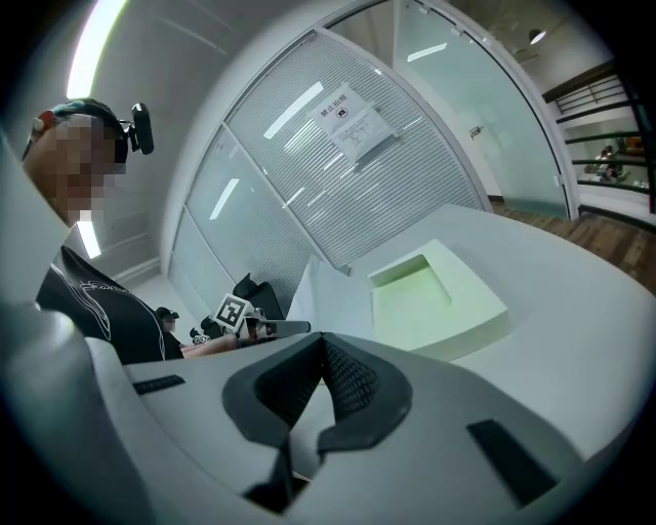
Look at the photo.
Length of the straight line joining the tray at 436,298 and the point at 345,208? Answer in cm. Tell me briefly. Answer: I'd say 82.2 cm.
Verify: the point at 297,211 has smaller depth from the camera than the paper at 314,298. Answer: no
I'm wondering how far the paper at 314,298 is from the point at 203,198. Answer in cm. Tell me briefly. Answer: Roughly 181.3 cm in a straight line.
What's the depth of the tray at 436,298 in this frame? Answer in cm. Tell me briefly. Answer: Close to 29.3 cm.
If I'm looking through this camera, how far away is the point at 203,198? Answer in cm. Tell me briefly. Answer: I'd say 137.0 cm.
